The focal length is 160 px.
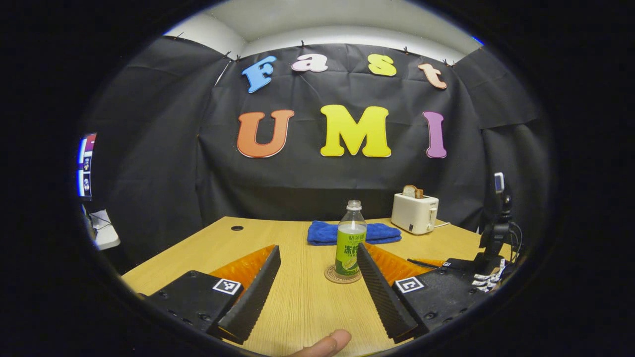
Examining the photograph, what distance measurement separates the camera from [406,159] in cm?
68.2

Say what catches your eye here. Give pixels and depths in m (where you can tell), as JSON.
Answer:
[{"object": "clear water bottle", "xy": [350, 238]}, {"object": "folded blue towel", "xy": [322, 233], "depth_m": 0.511}, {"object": "wooden table", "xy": [297, 302]}, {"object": "round coaster", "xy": [335, 276], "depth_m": 0.290}, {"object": "white toaster", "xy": [414, 213], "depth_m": 0.498}]

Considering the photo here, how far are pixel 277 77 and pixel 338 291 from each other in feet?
3.505

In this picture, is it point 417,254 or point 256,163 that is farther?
point 256,163

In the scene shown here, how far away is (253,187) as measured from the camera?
27.50 inches

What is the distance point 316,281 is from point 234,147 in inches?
29.05

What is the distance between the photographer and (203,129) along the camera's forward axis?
26.38 inches

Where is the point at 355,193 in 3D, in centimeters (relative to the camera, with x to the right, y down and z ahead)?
(16.7, 5.5, 67.3)

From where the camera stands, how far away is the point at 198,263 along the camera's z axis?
0.270 m

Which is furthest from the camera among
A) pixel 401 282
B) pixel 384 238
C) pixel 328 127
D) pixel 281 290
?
pixel 328 127

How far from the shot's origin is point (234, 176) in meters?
0.694

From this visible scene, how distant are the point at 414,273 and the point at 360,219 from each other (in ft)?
0.714

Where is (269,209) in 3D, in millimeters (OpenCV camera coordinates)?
(-224, 150, 710)

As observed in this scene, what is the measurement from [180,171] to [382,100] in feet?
3.654

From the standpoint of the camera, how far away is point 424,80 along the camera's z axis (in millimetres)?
652

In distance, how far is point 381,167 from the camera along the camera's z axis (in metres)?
0.680

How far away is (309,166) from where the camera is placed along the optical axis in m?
0.678

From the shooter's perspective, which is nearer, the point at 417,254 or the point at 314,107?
the point at 417,254
